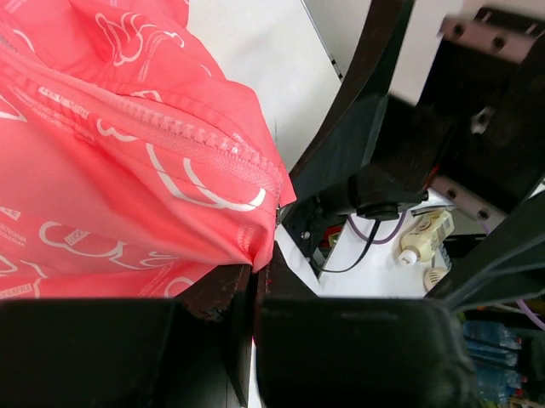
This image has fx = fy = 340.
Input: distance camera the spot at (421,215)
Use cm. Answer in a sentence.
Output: Measured from the camera, the spot at (421,215) is 76.8 cm away.
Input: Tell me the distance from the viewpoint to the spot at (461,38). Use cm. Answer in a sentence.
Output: Measured from the camera, the spot at (461,38) is 16.1 cm away.
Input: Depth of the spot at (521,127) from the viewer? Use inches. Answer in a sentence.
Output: The range from the camera to the spot at (521,127) is 6.0 in.
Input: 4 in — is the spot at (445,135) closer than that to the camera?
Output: no
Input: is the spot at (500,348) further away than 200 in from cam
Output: no
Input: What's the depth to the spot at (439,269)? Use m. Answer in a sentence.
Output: In this image, the depth of the spot at (439,269) is roughly 0.782 m.
